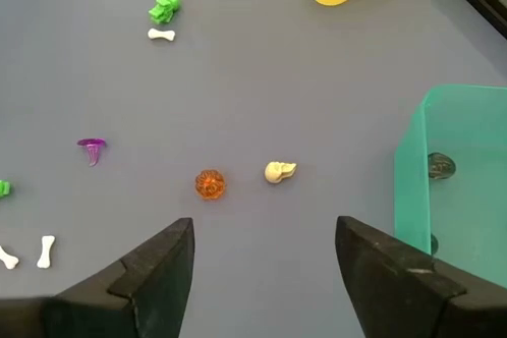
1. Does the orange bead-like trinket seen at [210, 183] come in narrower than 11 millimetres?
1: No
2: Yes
1
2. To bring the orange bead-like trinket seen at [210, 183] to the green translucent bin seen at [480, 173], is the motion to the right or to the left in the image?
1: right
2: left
1
